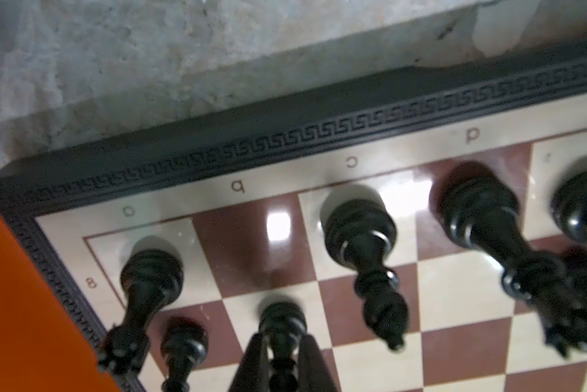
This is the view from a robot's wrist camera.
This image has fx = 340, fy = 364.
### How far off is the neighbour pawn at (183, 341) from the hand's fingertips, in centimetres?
3.5 cm.

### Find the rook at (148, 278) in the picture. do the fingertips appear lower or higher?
Lower.

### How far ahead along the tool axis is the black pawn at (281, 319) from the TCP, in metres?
0.013 m.

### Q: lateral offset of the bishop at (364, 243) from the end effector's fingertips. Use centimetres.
Right: 2.2 cm.

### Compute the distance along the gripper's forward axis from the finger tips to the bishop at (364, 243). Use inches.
0.2 in.

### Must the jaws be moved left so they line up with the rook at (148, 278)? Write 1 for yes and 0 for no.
1

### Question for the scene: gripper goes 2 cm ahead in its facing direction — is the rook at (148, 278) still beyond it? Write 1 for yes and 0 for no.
0

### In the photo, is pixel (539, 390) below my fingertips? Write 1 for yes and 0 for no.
1.

